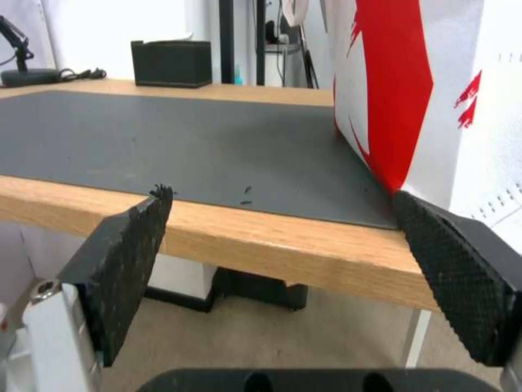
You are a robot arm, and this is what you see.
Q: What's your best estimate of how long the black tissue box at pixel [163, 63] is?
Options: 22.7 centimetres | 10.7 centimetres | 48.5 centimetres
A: 22.7 centimetres
